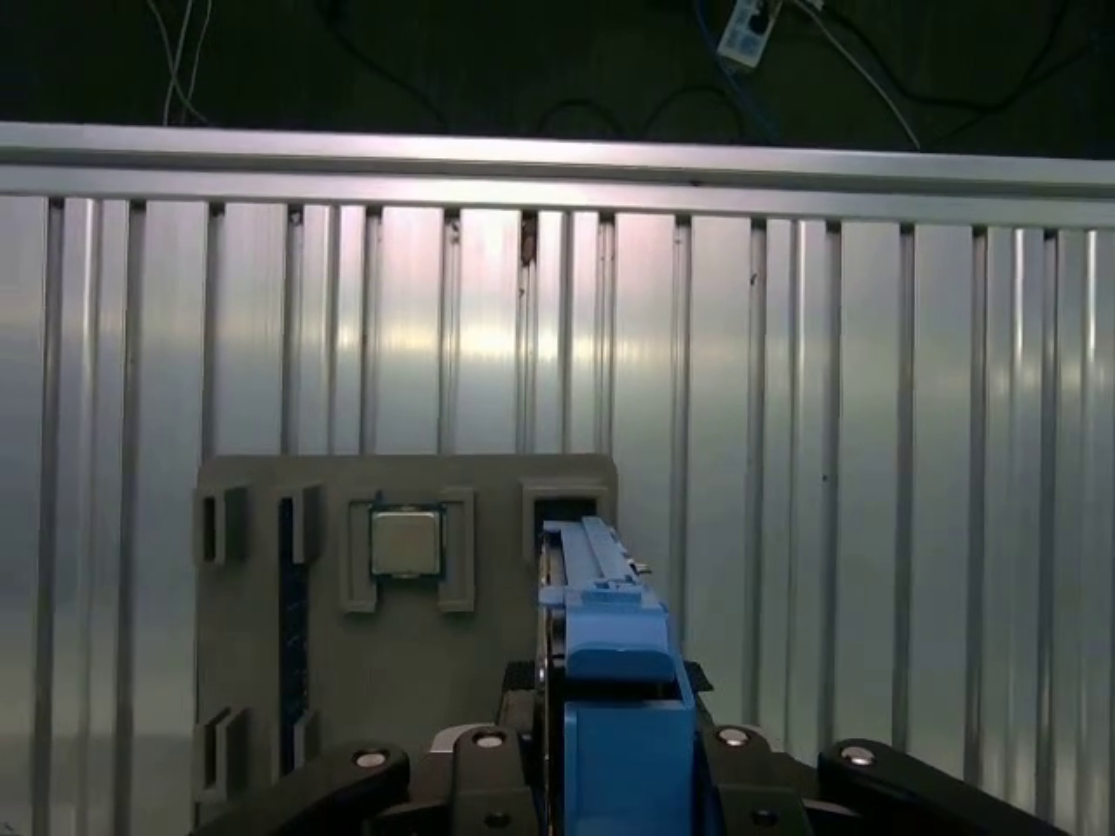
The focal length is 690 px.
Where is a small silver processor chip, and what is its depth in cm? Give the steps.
Pixel: (405, 542)
Edge pixels: (371, 542), (441, 542)
Apparent size = 441 - 371 = 70 px
True size ≈ 3.3 cm
Depth = focal length · true size / apparent size = 690 · 3.3 / 70 = 32.5 cm
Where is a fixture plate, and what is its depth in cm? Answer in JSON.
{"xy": [263, 610], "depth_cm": 34.0}
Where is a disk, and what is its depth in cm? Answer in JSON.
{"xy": [601, 610], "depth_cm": 13.2}
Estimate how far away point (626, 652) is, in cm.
11.9
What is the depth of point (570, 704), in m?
0.118
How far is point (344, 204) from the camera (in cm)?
35.7
